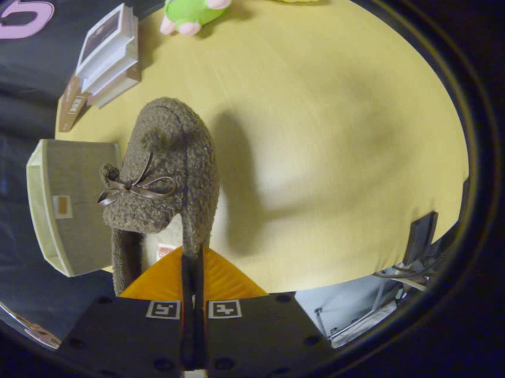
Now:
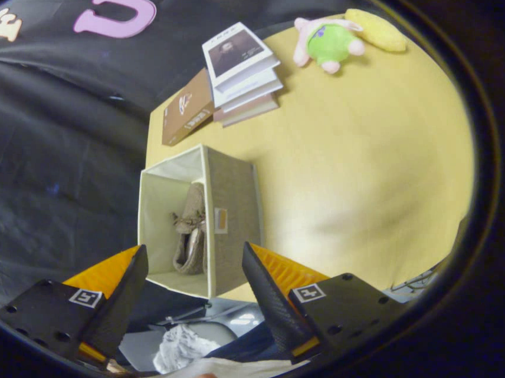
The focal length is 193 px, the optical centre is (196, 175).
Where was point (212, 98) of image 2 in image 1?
[81, 83]
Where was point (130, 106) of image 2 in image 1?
[40, 98]
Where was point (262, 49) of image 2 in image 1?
[117, 27]
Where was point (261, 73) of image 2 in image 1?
[118, 52]
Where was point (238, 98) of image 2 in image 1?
[98, 80]
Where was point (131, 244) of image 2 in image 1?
hidden
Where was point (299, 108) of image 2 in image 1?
[158, 79]
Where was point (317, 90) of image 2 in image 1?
[179, 57]
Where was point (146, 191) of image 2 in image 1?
[32, 181]
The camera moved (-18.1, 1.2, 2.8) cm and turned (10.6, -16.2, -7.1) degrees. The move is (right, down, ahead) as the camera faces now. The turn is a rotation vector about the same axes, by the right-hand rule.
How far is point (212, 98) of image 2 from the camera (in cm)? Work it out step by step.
In image 1: (81, 83)
Lens distortion: too large to triangulate
Depth ≈ 44.9 cm
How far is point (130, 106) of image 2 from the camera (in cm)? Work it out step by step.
In image 1: (40, 98)
Lens distortion: too large to triangulate
Depth ≈ 96.6 cm
